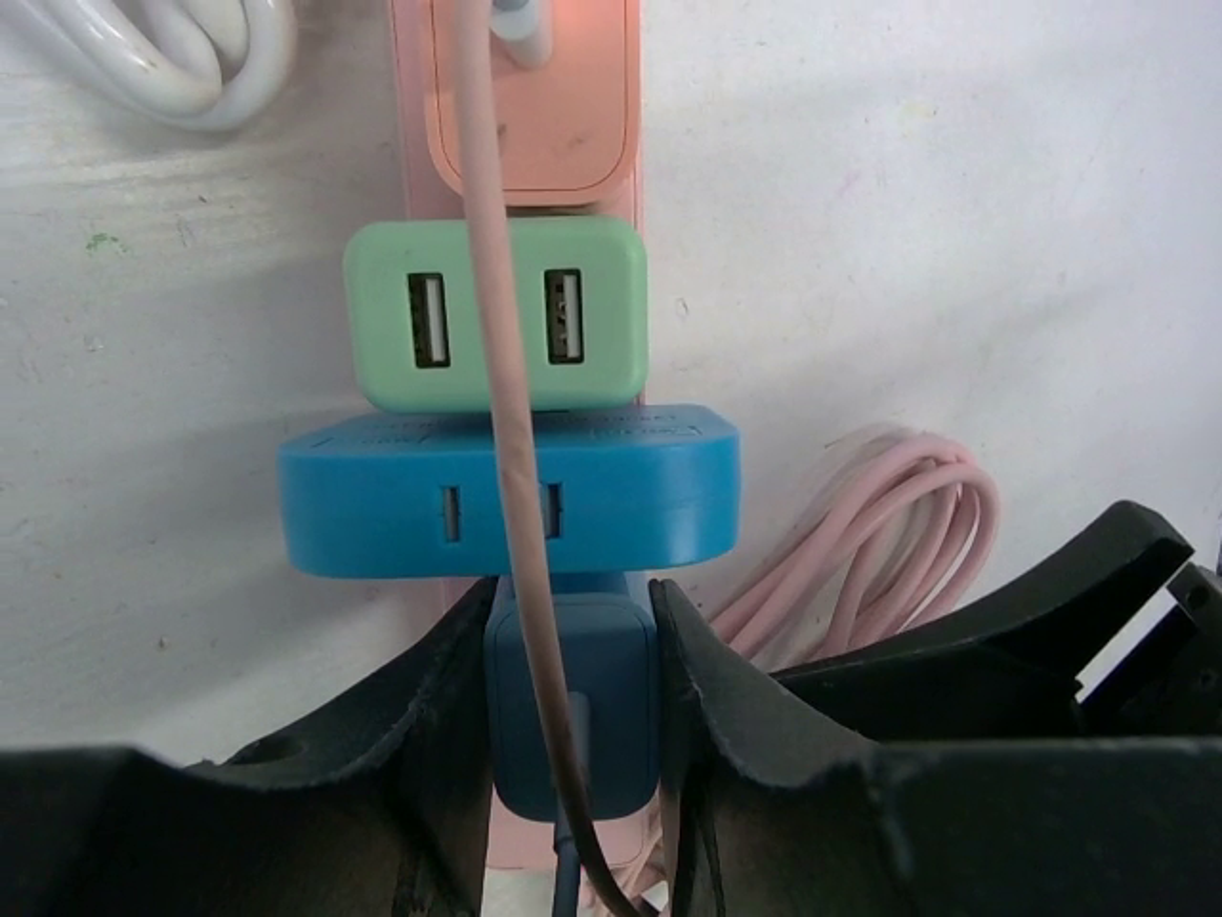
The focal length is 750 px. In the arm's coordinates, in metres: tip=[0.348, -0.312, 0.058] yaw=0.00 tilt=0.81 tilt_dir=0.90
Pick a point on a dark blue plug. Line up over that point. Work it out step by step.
Dark blue plug: pixel (596, 736)
Where the gripper would land: (486, 526)
Error right in the picture: about -0.017 m, ignoring height (the point only appears right of the landing spot because of the viewpoint)
Error up in the picture: about -0.010 m
Picture right, in the arm's axes = (cos(yaw), sin(yaw)) = (cos(0.00), sin(0.00)) = (1.000, 0.000)
Picture up, in the arm's axes = (-sin(yaw), cos(yaw)) = (0.000, 1.000)
Move = error right * picture right + error up * picture up = -0.017 * (1.000, 0.000) + (-0.010) * (0.000, 1.000) = (-0.017, -0.010) m
Goal = tip + move = (0.348, -0.312) + (-0.017, -0.010) = (0.331, -0.322) m
Length of the move = sqrt((-0.017)^2 + (-0.010)^2) = 0.01972 m
Already lined up (within 0.02 m)? 0.01972 < 0.02, so yes
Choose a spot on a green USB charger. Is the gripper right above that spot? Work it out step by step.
Green USB charger: pixel (396, 352)
Where the gripper would land: (486, 526)
Error right in the picture: about -0.038 m
Error up in the picture: about 0.049 m
Picture right, in the arm's axes = (cos(yaw), sin(yaw)) = (cos(0.00), sin(0.00)) = (1.000, 0.000)
Picture up, in the arm's axes = (-sin(yaw), cos(yaw)) = (0.000, 1.000)
Move = error right * picture right + error up * picture up = -0.038 * (1.000, 0.000) + 0.049 * (0.000, 1.000) = (-0.038, 0.049) m
Goal = tip + move = (0.348, -0.312) + (-0.038, 0.049) = (0.310, -0.263) m
Length of the move = sqrt((-0.038)^2 + 0.049^2) = 0.062 m
Lined up (within 0.02 m)? 0.062 >= 0.02, so no
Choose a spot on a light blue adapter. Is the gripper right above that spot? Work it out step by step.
Light blue adapter: pixel (382, 501)
Where the gripper would land: (486, 526)
Error right in the picture: about -0.043 m
Error up in the picture: about 0.028 m
Picture right, in the arm's axes = (cos(yaw), sin(yaw)) = (cos(0.00), sin(0.00)) = (1.000, 0.000)
Picture up, in the arm's axes = (-sin(yaw), cos(yaw)) = (0.000, 1.000)
Move = error right * picture right + error up * picture up = -0.043 * (1.000, 0.000) + 0.028 * (0.000, 1.000) = (-0.043, 0.028) m
Goal = tip + move = (0.348, -0.312) + (-0.043, 0.028) = (0.305, -0.284) m
Length of the move = sqrt((-0.043)^2 + 0.028^2) = 0.051 m
Lined up (within 0.02 m)? 0.051 >= 0.02, so no
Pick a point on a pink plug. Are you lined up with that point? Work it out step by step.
Pink plug: pixel (535, 96)
Where the gripper would land: (486, 526)
Error right in the picture: about -0.015 m, ignoring height (the point only appears right of the landing spot because of the viewpoint)
Error up in the picture: about 0.086 m
Picture right, in the arm's axes = (cos(yaw), sin(yaw)) = (cos(0.00), sin(0.00)) = (1.000, 0.000)
Picture up, in the arm's axes = (-sin(yaw), cos(yaw)) = (0.000, 1.000)
Move = error right * picture right + error up * picture up = -0.015 * (1.000, 0.000) + 0.086 * (0.000, 1.000) = (-0.015, 0.086) m
Goal = tip + move = (0.348, -0.312) + (-0.015, 0.086) = (0.333, -0.226) m
Length of the move = sqrt((-0.015)^2 + 0.086^2) = 0.087 m
Lined up (within 0.02 m)? 0.087 >= 0.02, so no
